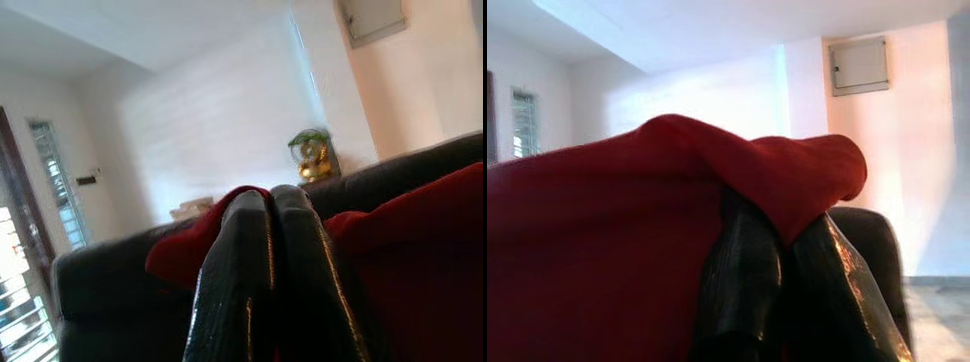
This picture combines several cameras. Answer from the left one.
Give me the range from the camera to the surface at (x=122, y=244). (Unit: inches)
32.2 in
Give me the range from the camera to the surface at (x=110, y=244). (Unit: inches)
32.8 in
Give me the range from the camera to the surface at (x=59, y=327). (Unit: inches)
34.2 in
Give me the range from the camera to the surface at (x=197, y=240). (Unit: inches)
3.9 in
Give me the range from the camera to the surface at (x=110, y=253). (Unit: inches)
32.4 in
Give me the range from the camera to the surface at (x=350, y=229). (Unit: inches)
3.5 in
